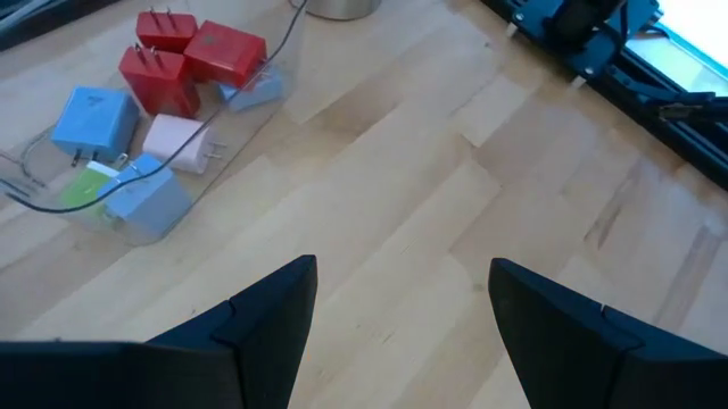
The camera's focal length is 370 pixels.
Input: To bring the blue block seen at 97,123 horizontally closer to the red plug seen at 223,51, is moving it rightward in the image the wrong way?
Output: no
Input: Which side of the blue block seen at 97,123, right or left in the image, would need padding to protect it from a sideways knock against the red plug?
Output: right
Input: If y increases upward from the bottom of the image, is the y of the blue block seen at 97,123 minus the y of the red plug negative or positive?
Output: negative
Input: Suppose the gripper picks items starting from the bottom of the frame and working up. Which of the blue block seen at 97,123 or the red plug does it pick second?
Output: the red plug
